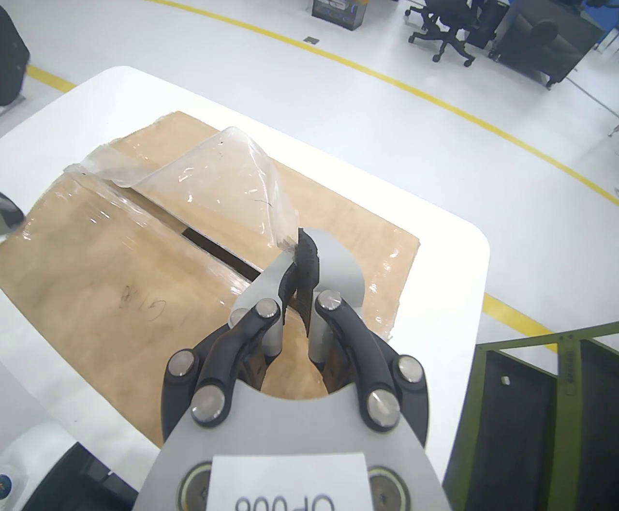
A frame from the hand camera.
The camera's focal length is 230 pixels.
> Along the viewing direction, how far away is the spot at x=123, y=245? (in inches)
7.4 in.
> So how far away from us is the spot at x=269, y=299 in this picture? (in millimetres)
The depth is 89 mm.
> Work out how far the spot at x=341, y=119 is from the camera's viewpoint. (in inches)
Roughly 58.1 in.
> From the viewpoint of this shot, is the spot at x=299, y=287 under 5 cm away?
No
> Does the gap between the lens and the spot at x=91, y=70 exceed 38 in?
Yes
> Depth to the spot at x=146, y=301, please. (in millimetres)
Its depth is about 171 mm.
